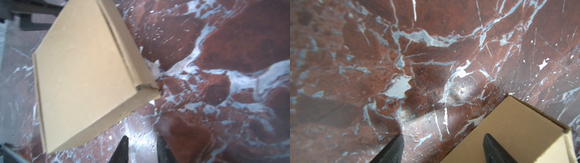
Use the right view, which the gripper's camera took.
Query: Left or right of the claw is the box located at (514, 124)? Use a full sentence.
Result: From the hand's current position, the box located at (514, 124) is to the right.
Query: How much does the wrist need to advance for the fingertips to be even with the box located at (514, 124)? Use a full sentence.
Result: The approach depth from the fingertips to the box located at (514, 124) is about 0.010 meters.
Query: Along the tool's up/down axis, how far is the box located at (514, 124) from the gripper's pointing line? Use a full sentence.
Result: In the gripper's own frame, the box located at (514, 124)'s up/down displacement from the approach line is 0.007 meters up.
